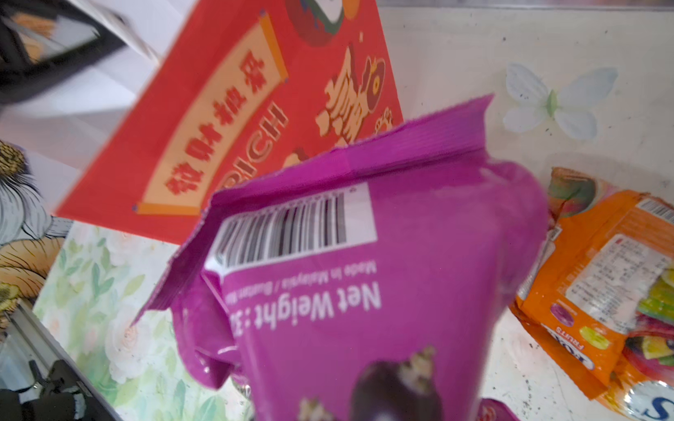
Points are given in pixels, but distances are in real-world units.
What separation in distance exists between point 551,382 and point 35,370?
2.506ft

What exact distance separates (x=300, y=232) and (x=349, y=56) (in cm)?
17.5

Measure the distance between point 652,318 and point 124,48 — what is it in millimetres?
431

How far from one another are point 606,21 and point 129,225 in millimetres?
476

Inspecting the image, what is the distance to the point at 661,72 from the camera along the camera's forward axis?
0.277 metres

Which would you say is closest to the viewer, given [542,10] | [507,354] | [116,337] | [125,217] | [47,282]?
[125,217]

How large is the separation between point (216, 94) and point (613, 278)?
0.282 meters

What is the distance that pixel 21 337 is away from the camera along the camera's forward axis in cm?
56.7

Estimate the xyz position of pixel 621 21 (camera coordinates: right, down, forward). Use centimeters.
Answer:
(30.8, -19.1, 30.4)

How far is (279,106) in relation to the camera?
0.166 m

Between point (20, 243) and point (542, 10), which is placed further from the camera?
point (20, 243)

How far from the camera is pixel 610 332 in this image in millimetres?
192

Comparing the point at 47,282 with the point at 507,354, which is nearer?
the point at 507,354

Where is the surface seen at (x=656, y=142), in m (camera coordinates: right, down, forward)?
(0.308, -0.061, 0.263)

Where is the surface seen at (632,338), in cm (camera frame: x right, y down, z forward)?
(23.4, 9.5, 20.7)

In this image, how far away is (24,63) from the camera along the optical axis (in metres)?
0.170

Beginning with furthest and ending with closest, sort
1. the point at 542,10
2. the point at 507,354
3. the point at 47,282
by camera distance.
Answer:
the point at 47,282 → the point at 542,10 → the point at 507,354

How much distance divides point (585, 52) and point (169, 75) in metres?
0.408

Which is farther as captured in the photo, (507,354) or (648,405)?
(507,354)

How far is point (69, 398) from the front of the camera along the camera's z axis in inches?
16.48

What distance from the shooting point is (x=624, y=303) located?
0.186 metres

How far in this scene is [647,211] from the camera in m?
0.196

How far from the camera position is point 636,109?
10.86 inches
